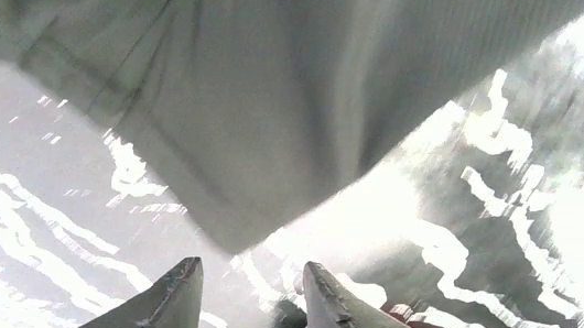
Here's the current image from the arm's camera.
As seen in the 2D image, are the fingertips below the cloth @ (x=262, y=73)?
yes

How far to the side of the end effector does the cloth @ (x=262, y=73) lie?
right by 0.3 cm

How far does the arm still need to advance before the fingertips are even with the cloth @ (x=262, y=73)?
5.2 cm

